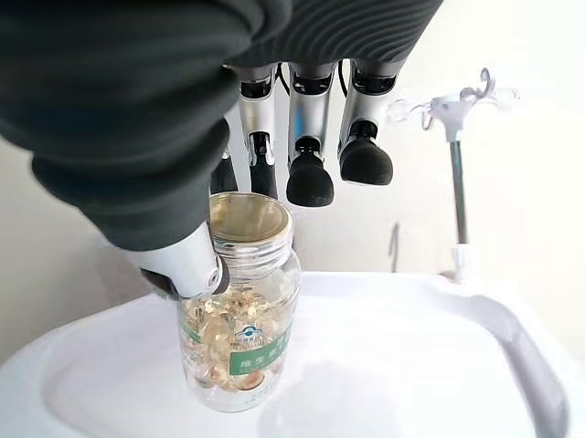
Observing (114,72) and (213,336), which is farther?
(213,336)

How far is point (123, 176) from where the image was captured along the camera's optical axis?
38 millimetres

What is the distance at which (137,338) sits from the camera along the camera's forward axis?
38.1cm

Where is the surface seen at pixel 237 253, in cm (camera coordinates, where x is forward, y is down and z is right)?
(9.9, 1.1, -1.8)

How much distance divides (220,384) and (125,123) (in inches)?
4.50

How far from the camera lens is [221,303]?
104 mm

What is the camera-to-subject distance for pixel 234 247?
0.324 ft

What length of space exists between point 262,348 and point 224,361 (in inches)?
0.64

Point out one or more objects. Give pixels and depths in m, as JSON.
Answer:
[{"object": "medicine bottle", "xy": [239, 309], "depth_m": 0.105}]

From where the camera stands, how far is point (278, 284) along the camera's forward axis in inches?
4.18

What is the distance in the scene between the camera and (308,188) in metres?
0.105

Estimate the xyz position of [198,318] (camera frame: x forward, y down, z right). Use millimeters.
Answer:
(106, 36, -34)

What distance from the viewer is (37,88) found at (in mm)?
32

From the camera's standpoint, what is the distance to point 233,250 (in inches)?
3.89

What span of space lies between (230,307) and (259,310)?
0.011 meters

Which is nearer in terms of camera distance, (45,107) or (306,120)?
(45,107)

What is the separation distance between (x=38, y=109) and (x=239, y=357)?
4.07 inches
